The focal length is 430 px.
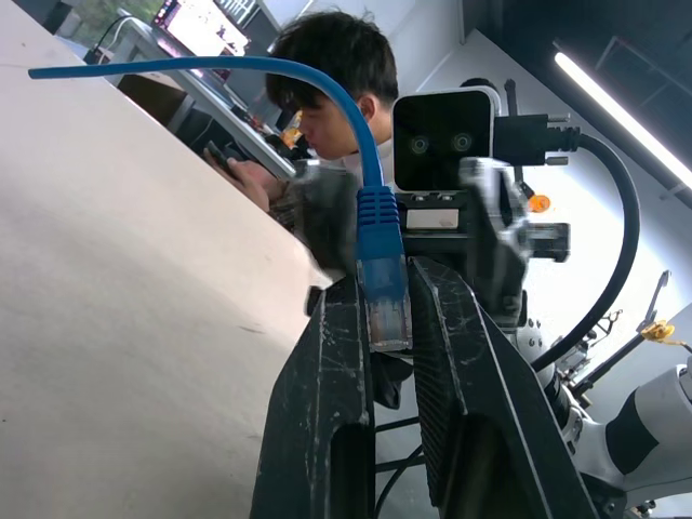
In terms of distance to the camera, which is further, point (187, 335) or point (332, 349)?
point (187, 335)

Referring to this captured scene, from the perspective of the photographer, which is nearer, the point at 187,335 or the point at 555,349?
the point at 555,349

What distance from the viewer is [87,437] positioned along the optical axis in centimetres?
16.3

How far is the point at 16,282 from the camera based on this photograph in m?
0.195

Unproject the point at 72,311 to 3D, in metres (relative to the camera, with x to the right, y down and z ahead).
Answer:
(-0.134, 0.025, 0.207)

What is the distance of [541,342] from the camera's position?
26.6cm

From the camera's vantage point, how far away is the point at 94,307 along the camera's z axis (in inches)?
8.63

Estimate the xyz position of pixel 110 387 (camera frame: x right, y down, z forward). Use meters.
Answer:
(-0.105, 0.057, 0.189)

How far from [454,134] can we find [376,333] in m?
0.106

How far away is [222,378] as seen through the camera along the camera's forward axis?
25.0 centimetres

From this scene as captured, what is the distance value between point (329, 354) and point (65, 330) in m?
0.182

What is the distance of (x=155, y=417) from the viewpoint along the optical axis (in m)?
0.194

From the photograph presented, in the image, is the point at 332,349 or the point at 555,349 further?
the point at 555,349

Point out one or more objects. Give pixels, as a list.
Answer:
- person (321, 98)

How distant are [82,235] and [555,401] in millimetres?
323

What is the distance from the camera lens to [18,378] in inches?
6.37

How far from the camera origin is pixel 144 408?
193 millimetres

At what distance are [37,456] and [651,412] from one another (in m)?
0.331
